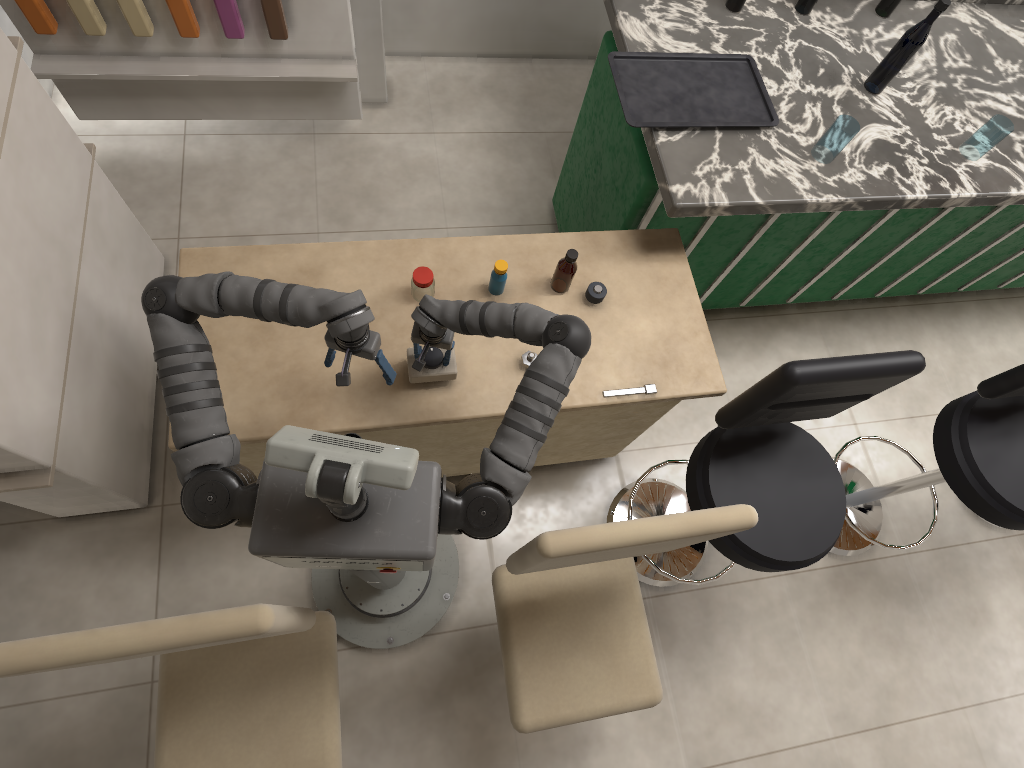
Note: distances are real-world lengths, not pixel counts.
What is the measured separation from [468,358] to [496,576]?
2.126 ft

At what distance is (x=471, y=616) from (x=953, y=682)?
198.2cm

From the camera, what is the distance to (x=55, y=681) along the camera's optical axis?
6.325 feet

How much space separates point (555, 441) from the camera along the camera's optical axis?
2078mm

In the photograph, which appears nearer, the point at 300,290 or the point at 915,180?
the point at 300,290

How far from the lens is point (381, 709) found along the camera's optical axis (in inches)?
80.03

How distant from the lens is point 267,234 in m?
2.669

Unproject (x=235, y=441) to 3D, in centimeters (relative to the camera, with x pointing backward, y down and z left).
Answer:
(-107.6, 10.7, 51.3)

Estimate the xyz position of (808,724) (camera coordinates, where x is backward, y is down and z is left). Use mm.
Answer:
(-2217, 1301, -1133)

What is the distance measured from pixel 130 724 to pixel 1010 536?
3628 millimetres

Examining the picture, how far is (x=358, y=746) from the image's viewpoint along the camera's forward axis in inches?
78.05

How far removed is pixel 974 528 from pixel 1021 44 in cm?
198.8

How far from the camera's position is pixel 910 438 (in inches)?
108.60

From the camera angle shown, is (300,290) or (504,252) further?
(504,252)

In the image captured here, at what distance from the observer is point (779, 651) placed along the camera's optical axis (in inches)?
90.66

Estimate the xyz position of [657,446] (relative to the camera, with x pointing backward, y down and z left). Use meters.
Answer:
(-2.555, 0.275, -0.641)

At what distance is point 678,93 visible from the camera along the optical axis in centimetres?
179.4

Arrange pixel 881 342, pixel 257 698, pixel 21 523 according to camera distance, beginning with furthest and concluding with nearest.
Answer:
pixel 881 342 → pixel 21 523 → pixel 257 698

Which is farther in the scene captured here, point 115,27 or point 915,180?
point 115,27

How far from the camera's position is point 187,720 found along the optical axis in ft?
4.797

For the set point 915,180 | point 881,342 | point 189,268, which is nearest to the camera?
point 189,268

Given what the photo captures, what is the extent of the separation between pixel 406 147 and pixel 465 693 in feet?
8.256

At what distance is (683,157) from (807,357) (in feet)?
5.172
